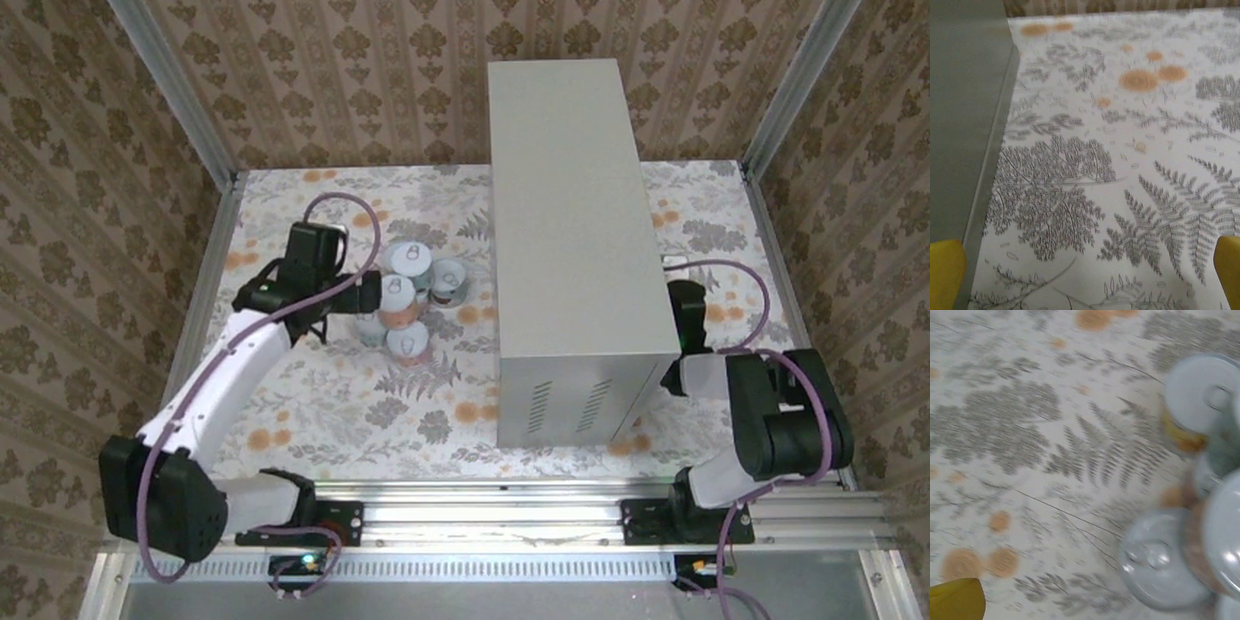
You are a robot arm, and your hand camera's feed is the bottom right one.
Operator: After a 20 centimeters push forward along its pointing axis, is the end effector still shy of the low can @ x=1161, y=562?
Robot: no
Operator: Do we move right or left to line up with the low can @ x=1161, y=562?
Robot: right
